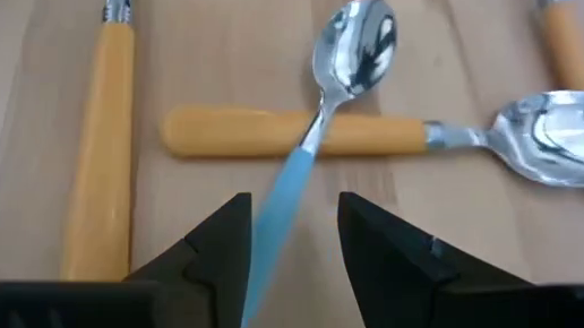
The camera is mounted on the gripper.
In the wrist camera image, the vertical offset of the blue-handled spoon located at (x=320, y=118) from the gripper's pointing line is 0.6 in up.
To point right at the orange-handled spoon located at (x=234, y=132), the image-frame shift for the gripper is up.
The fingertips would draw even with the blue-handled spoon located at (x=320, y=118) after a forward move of 1.5 in.
